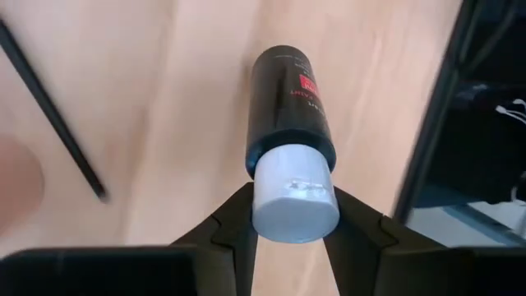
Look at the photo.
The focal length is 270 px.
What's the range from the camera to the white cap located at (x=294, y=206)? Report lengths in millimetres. Its depth is about 76 mm.
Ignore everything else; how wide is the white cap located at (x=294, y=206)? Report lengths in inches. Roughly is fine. I'd estimate 1 in.
